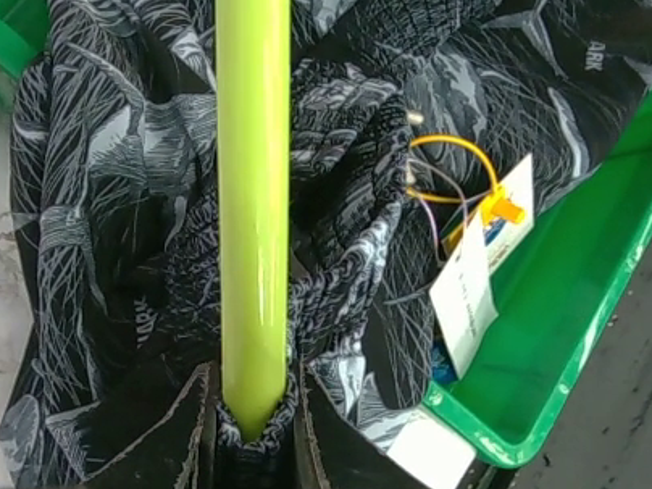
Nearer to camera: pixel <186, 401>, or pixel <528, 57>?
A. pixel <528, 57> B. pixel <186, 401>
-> B.
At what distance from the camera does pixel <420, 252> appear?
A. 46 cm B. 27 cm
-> B.
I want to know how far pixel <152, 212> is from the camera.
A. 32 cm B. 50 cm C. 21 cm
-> C.
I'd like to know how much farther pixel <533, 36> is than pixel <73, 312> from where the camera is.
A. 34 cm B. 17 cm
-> B.
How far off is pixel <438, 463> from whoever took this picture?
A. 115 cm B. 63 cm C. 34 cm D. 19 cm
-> C.
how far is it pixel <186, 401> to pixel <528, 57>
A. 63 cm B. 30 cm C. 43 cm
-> B.
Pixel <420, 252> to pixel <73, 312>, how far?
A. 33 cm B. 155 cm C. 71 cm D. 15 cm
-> D.
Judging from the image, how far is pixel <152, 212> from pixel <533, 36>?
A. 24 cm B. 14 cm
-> A.
